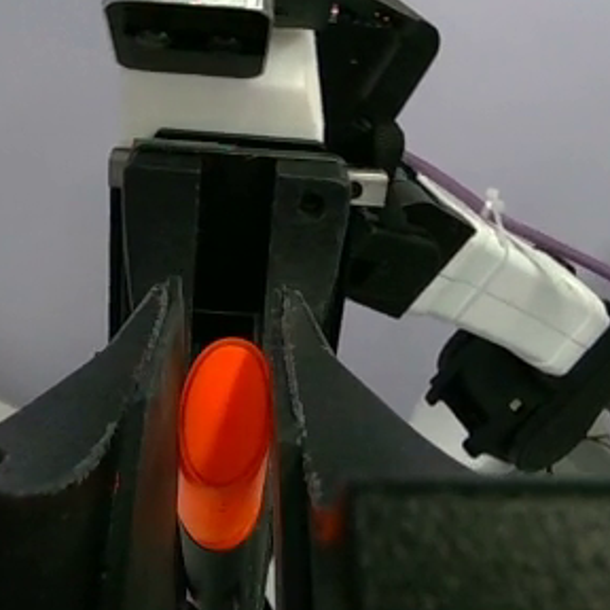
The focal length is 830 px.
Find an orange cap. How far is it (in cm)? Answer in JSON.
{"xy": [229, 392], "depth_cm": 13.3}
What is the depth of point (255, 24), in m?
0.207
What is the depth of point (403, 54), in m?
0.314
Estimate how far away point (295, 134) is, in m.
0.241
